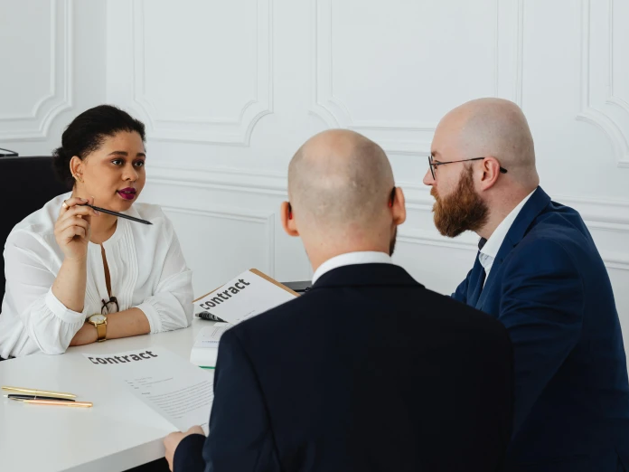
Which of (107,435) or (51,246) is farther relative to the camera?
(51,246)

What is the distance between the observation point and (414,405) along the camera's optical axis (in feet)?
3.41

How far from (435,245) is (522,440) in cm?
149

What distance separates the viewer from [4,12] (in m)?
3.83

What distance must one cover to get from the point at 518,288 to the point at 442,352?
1.84 feet

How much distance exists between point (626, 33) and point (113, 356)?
1853 mm

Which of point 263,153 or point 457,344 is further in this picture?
point 263,153

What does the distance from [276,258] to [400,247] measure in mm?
696

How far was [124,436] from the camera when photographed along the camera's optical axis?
4.84 feet

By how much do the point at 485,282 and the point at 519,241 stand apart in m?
0.12

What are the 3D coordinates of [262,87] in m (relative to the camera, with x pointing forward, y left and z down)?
(3.53, 0.23, -0.67)

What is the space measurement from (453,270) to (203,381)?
1.50 metres

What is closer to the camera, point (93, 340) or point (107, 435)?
point (107, 435)

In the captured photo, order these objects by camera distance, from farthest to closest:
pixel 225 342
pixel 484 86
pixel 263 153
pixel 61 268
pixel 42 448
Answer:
pixel 263 153, pixel 484 86, pixel 61 268, pixel 42 448, pixel 225 342

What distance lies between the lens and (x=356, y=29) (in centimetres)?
316

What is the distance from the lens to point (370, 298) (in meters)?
1.08

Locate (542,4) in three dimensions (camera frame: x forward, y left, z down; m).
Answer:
(2.67, -0.77, -0.78)

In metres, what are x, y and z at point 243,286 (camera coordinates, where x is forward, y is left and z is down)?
(2.18, 0.20, 0.14)

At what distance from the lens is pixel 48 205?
226cm

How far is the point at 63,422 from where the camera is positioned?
1522 millimetres

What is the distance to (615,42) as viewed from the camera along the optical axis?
2525 millimetres

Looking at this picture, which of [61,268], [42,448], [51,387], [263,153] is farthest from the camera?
[263,153]

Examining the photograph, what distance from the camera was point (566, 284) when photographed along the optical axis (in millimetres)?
1552
